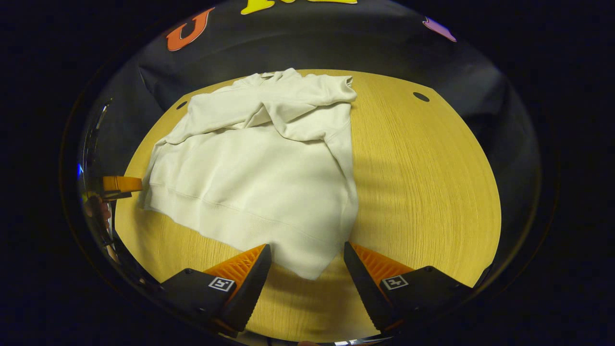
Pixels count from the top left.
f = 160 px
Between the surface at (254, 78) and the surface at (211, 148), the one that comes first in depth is the surface at (211, 148).
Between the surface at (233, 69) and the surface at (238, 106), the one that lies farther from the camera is the surface at (233, 69).
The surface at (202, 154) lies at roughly 20 cm from the camera.
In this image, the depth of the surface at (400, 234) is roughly 15 cm.
